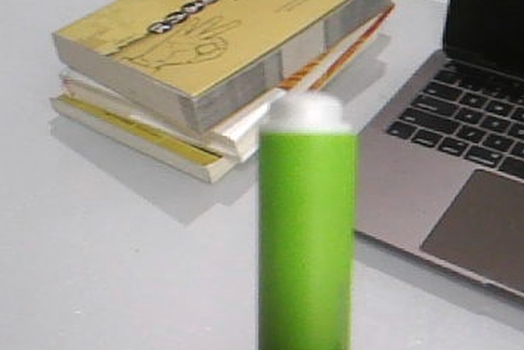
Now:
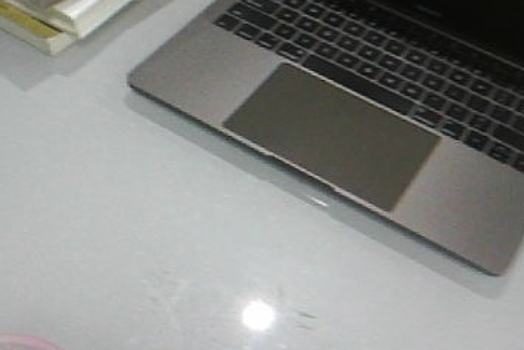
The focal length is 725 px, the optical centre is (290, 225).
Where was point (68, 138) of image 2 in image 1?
[239, 278]
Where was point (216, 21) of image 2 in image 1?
[387, 130]
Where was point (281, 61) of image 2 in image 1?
[473, 168]
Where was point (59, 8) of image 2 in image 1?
[219, 130]
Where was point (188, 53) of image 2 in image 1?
[364, 169]
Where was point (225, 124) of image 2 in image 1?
[423, 248]
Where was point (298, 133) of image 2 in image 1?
[518, 253]
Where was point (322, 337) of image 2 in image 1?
out of view
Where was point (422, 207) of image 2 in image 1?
out of view
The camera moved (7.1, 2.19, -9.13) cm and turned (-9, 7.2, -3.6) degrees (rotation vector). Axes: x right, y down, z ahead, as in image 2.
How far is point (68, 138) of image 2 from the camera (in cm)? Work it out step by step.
In image 1: (239, 278)
Lens distortion: small
Corrected for the turn = (239, 278) rotated by (9, -7.2, 3.6) degrees = (146, 157)
Disparity in x = 146 - 68 = 78 px
Pixels from centre = 146 - 290 = -144 px
Depth = (focal length * move right - pixels from centre * move ahead) / disparity = (725 * 7.1 - (-144) * (-9.13)) / 78 = (5147.5 - 1314.72) / 78 = 3832.78 / 78 = 49.1 cm
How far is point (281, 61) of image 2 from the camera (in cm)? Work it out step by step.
In image 1: (473, 168)
Lens distortion: small
Corrected for the turn = (473, 168) rotated by (9, -7.2, 3.6) degrees = (388, 63)
Disparity in x = 388 - 281 = 107 px
Pixels from centre = 388 - 290 = 98 px
Depth = (focal length * move right - pixels from centre * move ahead) / disparity = (725 * 7.1 - 98 * (-9.13)) / 107 = (5147.5 - (-894.74)) / 107 = 6042.24 / 107 = 56.5 cm
